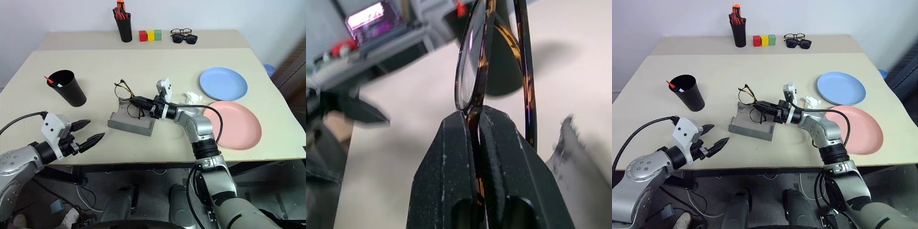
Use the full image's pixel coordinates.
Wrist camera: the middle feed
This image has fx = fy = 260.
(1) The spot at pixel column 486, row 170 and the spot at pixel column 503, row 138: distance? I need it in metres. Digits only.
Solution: 0.010
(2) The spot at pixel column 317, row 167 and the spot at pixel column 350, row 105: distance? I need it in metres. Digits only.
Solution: 0.072
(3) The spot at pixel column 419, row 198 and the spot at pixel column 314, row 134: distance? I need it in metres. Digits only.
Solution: 0.195
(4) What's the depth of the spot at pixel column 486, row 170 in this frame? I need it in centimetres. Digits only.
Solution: 7.1
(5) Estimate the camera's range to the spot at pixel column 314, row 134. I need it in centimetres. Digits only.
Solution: 21.9
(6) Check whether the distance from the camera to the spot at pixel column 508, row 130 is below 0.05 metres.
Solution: No.
